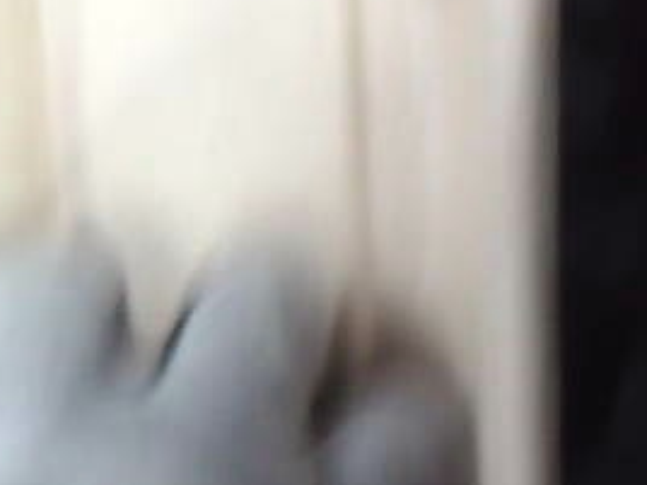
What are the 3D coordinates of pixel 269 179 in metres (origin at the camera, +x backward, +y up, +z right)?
(-0.149, 0.009, -0.007)

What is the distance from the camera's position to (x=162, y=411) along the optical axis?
131 mm

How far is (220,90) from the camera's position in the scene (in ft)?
0.492

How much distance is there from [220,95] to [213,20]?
10mm

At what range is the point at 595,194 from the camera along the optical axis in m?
0.161

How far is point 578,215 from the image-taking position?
160 mm

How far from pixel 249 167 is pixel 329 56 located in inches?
0.74

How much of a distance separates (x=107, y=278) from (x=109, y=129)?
25mm

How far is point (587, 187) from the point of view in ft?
0.528

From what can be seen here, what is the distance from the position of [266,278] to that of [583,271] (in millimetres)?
47

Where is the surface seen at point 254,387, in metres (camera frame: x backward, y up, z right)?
(-0.133, -0.017, -0.008)

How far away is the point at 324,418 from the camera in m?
0.137

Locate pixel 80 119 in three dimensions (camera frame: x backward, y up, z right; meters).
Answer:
(-0.158, 0.018, -0.036)

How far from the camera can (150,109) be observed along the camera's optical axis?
154mm

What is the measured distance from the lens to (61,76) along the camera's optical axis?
0.519ft

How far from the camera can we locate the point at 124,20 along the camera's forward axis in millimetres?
153
